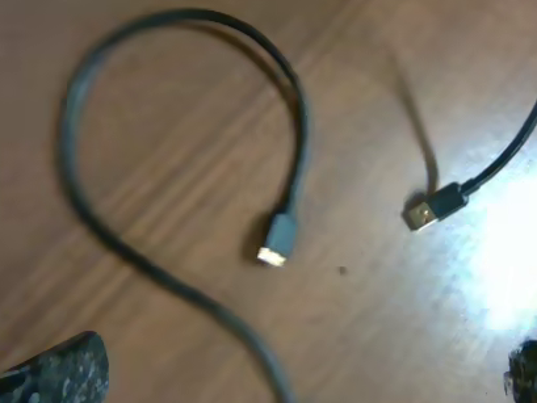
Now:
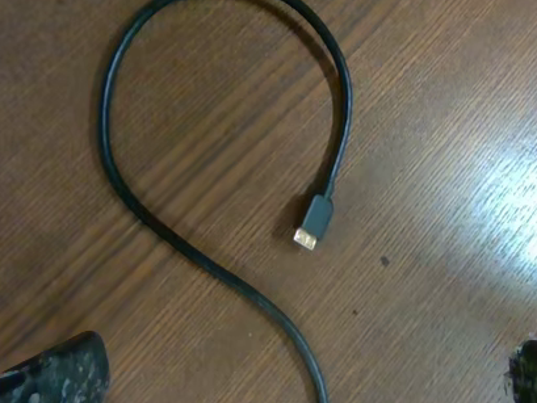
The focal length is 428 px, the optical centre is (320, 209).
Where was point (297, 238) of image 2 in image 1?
[261, 255]
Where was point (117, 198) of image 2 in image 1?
[80, 223]
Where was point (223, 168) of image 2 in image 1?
[185, 189]
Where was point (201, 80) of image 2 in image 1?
[160, 107]
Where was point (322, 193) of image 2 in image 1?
[284, 212]
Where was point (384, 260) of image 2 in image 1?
[342, 270]
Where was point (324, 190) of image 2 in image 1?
[286, 209]
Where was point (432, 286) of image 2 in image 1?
[390, 292]
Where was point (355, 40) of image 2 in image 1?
[308, 63]
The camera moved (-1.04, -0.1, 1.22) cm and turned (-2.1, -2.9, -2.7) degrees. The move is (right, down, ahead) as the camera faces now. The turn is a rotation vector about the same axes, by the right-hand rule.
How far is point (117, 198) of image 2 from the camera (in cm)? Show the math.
Match in image 1: (80, 223)
Lens distortion: small
With the camera's turn undone = (80, 223) rotated by (2.1, 2.9, 2.7) degrees = (108, 197)
Disparity in x = 108 - 117 = -9 px, too small to triangulate
Depth by eye ≈ 20.5 cm
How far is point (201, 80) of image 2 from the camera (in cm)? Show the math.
Match in image 1: (160, 107)
Lens distortion: small
With the camera's turn undone = (160, 107) rotated by (2.1, 2.9, 2.7) degrees = (188, 85)
Disparity in x = 188 - 201 = -13 px
Pixels from centre = 188 - 320 = -132 px
Depth = (focal length × move right - pixels from centre × move ahead) / disparity = (428 × (-1.04) - (-132) × 1.22) / (-13) = (-445.12 - (-161.04)) / (-13) = -284.08 / (-13) = 21.9 cm
